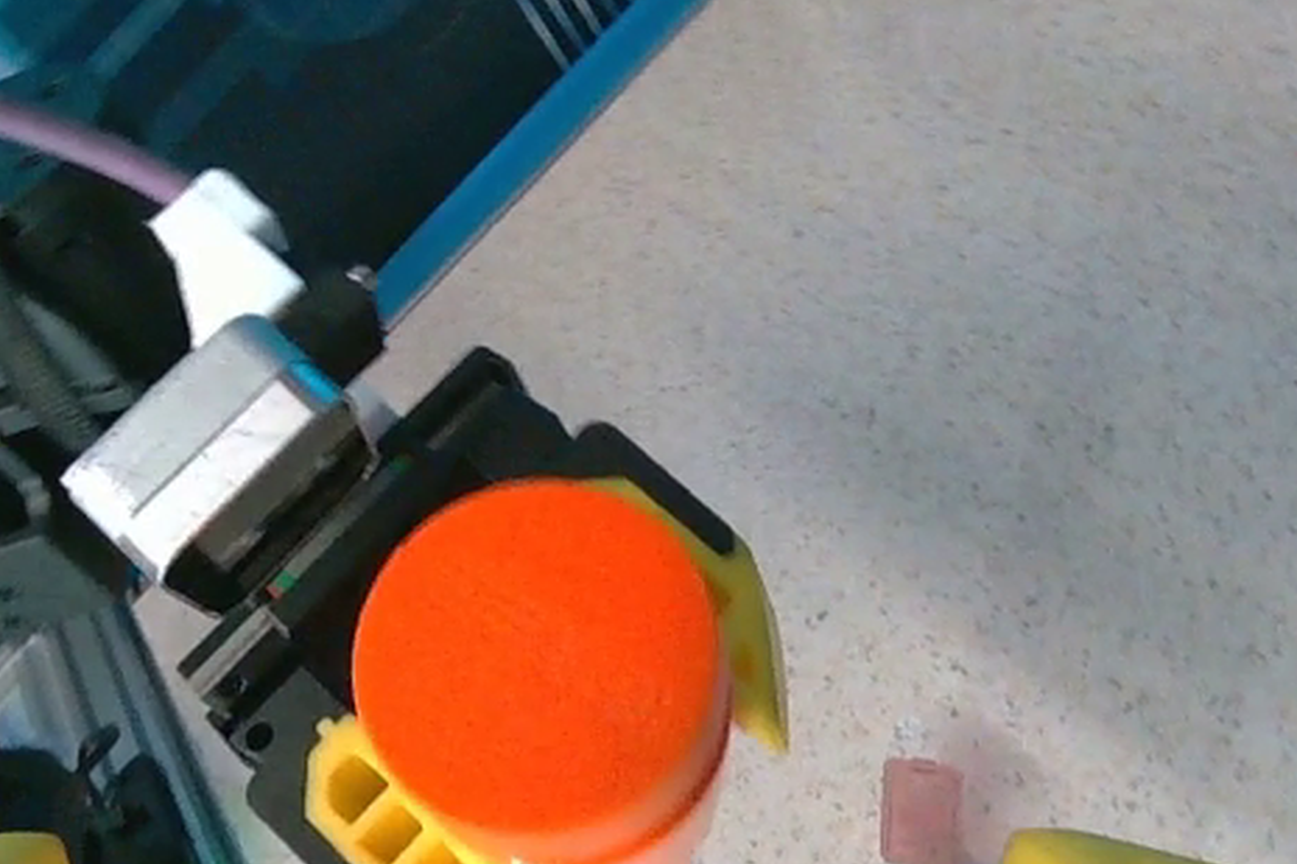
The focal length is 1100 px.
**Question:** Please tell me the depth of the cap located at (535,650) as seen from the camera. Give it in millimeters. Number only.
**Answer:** 144

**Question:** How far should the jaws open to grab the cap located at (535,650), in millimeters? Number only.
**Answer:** 57

